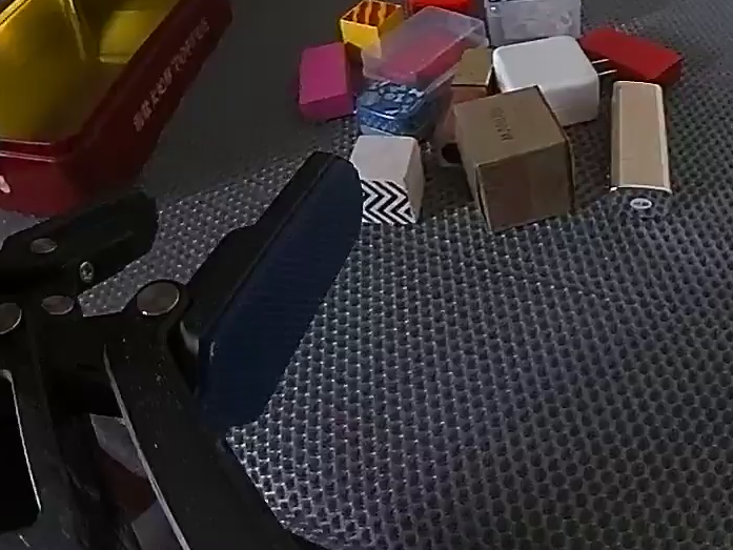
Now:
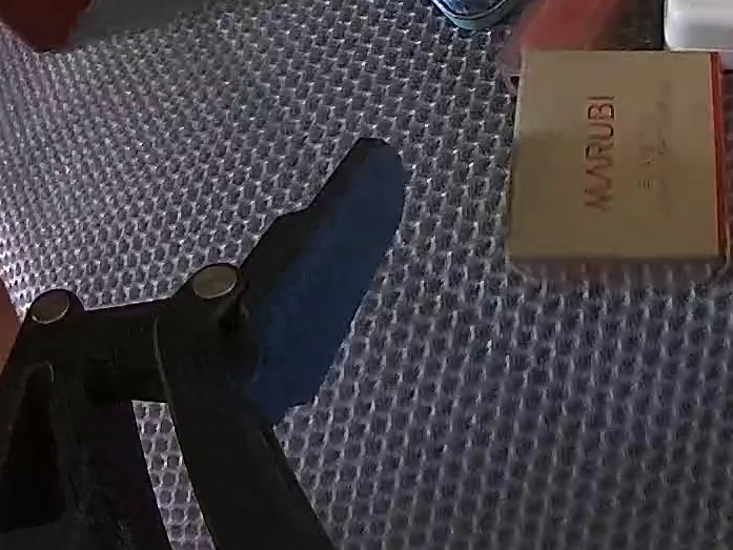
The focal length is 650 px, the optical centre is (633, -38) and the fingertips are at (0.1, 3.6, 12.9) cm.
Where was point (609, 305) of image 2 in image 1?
[529, 223]
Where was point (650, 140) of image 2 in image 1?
[521, 114]
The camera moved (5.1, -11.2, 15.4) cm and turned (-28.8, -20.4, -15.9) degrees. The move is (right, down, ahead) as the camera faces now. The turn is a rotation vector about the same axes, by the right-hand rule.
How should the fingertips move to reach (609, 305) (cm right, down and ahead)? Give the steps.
Same point in image 1: (529, 223)
Lens distortion: significant, but it mostly cancels in the depth
Without the rotation = (529, 223) rotated by (28.8, 20.4, 15.9) degrees = (745, -120)
Parallax in y = -120 - 305 = -425 px
Pixels from centre = -120 - (-38) = -82 px
Depth = (focal length * move down - pixels from centre * move ahead) / parallax = (650 * (-11.2) - (-82) * 15.4) / (-425) = (-7280 - (-1262.8)) / (-425) = -6017.2 / (-425) = 14.2 cm
Right of the camera ≈ -0.6 cm
Down from the camera ≈ 8.3 cm
From the fingertips = (right, down, depth) - fingertips = (-0.6, 8.3, 14.2) - (0.1, 3.6, 12.9) = (-0.7, 4.7, 1.3) cm
If I closed now, would that point be between the fingertips? no
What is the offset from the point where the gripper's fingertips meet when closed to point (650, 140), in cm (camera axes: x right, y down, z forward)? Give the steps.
Same point in image 1: (521, 114)
Lens distortion: small
Without the rotation = (521, 114) rotated by (28.8, 20.4, 15.9) degrees = (766, -223)
Parallax in y = -223 - 140 = -363 px
Pixels from centre = -223 - (-38) = -185 px
Depth = (focal length * move down - pixels from centre * move ahead) / parallax = (650 * (-11.2) - (-185) * 15.4) / (-363) = (-7280 - (-2849)) / (-363) = -4431 / (-363) = 12.2 cm
Right of the camera = (x - centre x) * depth / focal length = (650 - 633) * 12.2 / 650 = 0.3 cm
Down from the camera = (y - centre y) * depth / focal length = (140 - (-38)) * 12.2 / 650 = 3.3 cm
From the fingertips = (right, down, depth) - fingertips = (0.3, 3.3, 12.2) - (0.1, 3.6, 12.9) = (0.2, -0.3, -0.7) cm
If I closed now, would that point be between the fingertips? yes
